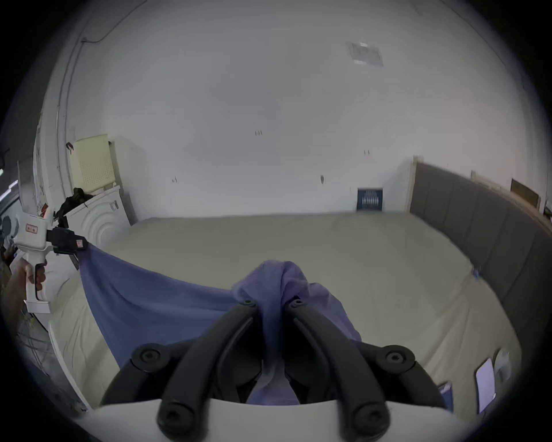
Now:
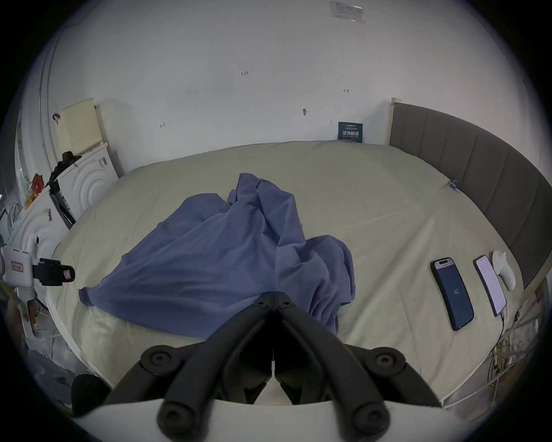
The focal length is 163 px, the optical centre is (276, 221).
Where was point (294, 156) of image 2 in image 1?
[309, 245]
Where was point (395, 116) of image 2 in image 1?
[418, 179]
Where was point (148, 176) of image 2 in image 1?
[156, 239]
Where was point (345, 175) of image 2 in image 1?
[363, 283]
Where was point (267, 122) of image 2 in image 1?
[281, 190]
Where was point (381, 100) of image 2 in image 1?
[402, 160]
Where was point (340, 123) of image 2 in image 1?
[359, 191]
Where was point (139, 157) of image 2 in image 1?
[151, 207]
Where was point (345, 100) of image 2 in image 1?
[365, 164]
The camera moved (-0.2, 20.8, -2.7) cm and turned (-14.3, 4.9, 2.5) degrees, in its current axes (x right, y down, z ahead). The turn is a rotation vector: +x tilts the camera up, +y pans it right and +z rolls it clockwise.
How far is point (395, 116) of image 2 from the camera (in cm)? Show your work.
In image 1: (418, 179)
Lens distortion: too large to triangulate
Estimated depth ~ 69.6 cm
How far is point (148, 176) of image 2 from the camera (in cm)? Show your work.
In image 1: (156, 239)
Lens distortion: too large to triangulate
Estimated depth ~ 73.9 cm
